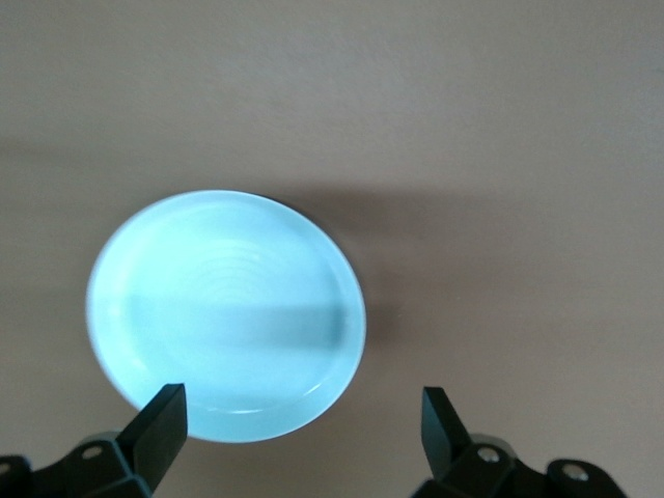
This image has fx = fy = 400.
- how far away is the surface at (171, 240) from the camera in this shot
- Roughly 0.270 meters.
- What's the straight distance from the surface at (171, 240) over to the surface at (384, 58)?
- Roughly 0.180 meters.
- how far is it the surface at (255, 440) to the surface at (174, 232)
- Roughly 0.162 meters.
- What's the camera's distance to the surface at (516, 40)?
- Roughly 0.241 meters.
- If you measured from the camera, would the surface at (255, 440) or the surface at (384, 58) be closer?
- The surface at (384, 58).
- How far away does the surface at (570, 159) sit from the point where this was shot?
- Roughly 0.259 meters.
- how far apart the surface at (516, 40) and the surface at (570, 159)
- Roughly 0.082 meters.
